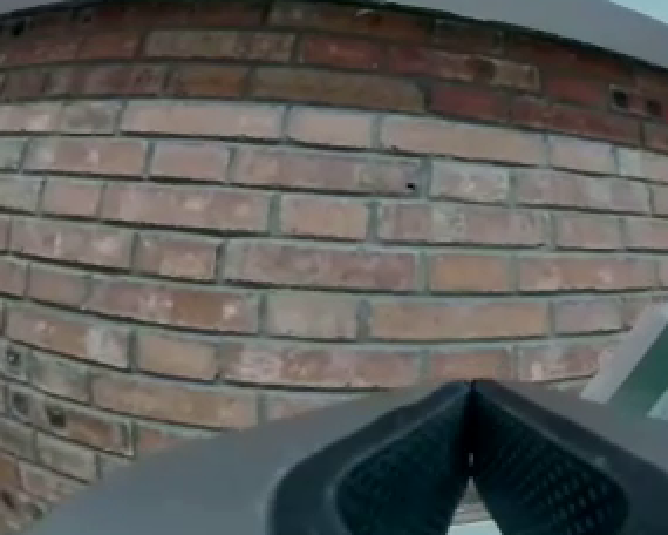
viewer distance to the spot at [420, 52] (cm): 42.1
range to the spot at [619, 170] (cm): 38.5
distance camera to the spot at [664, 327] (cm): 13.1
